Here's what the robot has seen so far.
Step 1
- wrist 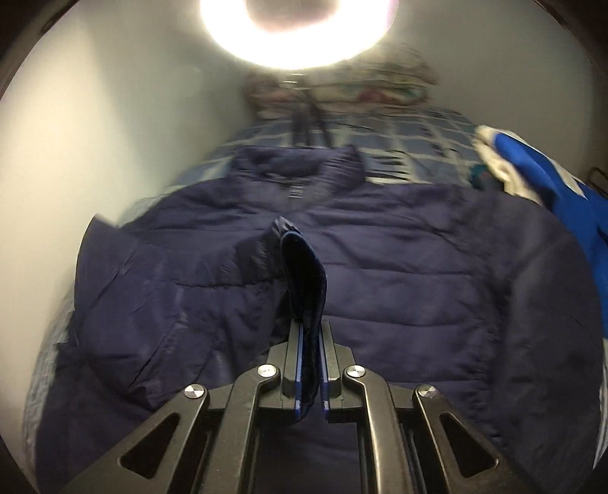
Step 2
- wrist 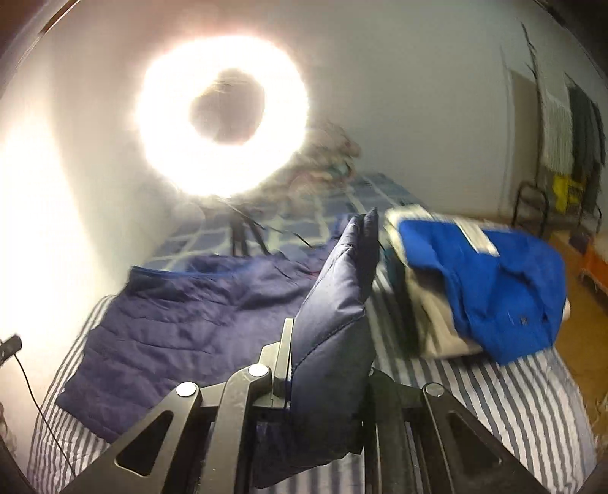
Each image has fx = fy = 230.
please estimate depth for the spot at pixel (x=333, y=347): 73 millimetres
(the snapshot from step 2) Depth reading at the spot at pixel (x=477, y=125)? 1131 millimetres
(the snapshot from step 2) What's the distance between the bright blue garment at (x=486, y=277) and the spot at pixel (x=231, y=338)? 379 millimetres
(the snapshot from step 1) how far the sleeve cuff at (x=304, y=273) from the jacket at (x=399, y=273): 143 millimetres
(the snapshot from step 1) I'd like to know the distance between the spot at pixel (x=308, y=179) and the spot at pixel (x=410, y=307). 230 millimetres
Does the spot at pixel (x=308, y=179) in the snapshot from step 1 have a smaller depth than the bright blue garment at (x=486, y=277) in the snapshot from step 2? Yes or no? no
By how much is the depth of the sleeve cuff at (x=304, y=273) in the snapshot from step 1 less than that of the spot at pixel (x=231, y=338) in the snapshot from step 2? 220 millimetres
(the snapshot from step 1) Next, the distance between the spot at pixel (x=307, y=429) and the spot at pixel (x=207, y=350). 115 millimetres
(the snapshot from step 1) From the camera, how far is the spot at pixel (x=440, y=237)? 239 millimetres
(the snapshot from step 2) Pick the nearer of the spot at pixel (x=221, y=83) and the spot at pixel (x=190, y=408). the spot at pixel (x=190, y=408)
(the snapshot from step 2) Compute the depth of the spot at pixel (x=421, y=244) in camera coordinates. 287 millimetres
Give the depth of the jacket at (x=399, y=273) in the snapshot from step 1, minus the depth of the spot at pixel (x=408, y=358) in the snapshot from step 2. -46 millimetres
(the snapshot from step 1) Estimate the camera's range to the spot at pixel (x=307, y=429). 136 millimetres
